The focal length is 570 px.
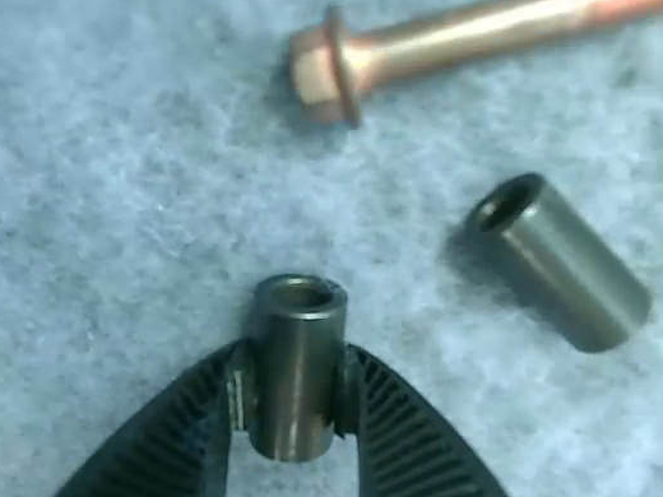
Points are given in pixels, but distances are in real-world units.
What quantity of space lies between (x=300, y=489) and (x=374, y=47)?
10.0cm

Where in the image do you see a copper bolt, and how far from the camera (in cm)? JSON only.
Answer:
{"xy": [476, 31], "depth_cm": 9.1}

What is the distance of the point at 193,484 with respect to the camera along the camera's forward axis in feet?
0.28

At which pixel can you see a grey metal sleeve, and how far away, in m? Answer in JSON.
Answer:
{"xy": [293, 362], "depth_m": 0.106}

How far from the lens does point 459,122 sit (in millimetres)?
105

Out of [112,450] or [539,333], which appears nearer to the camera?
[112,450]

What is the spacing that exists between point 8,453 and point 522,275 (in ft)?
0.40

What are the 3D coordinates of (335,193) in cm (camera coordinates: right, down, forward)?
(0.1, -1.1, 11.0)

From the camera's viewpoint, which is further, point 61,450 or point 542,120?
point 61,450

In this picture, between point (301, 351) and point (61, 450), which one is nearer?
point (301, 351)

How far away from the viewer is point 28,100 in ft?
0.34

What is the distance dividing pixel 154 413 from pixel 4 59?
68 millimetres

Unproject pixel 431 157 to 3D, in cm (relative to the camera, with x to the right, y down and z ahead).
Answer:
(1.9, -1.7, 10.7)

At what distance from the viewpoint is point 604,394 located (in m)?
0.12

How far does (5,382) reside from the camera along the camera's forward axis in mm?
125

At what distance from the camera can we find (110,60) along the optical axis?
0.334 ft

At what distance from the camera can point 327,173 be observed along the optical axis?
109mm

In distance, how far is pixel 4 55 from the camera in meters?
0.10

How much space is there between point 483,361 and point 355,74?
6.7 cm
